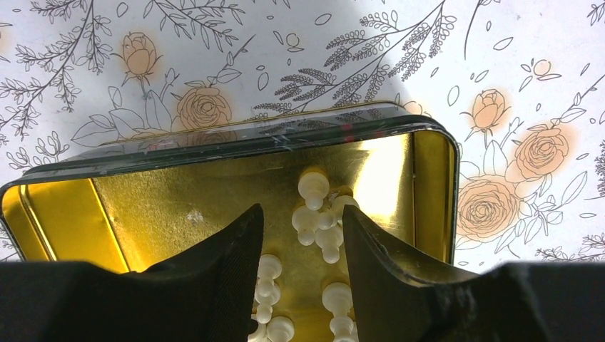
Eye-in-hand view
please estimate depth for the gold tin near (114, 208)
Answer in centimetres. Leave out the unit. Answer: 16.9
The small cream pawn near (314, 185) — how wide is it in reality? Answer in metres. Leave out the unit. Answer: 0.016
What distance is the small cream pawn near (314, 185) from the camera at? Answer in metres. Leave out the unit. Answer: 0.157
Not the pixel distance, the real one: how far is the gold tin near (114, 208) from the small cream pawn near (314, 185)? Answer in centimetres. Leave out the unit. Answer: 11.1
